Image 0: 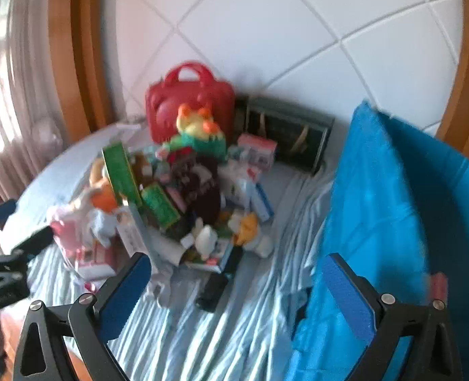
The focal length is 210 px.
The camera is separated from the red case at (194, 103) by 57.1 centimeters.
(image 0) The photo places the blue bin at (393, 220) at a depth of 13.2 centimeters.
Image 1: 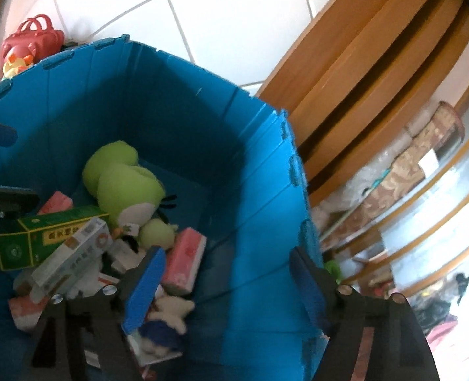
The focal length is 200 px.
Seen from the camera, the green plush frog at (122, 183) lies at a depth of 30.0 centimeters.
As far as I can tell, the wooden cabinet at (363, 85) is 48.3 centimeters from the camera.
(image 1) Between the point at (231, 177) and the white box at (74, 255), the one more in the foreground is the white box at (74, 255).
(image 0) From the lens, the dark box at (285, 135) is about 59.9 centimeters away.
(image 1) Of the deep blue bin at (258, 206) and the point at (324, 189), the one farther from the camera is the point at (324, 189).
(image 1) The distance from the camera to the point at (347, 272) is 100.5 centimeters.
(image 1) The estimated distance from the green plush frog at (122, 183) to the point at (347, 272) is 122.3 centimeters.
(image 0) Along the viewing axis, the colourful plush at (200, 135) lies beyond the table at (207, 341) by 20.9 centimeters.
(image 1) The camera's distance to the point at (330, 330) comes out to 5.8 centimeters.
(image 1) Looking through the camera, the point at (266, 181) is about 30.5 centimeters away.
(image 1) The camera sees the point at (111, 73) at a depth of 30.5 centimeters.
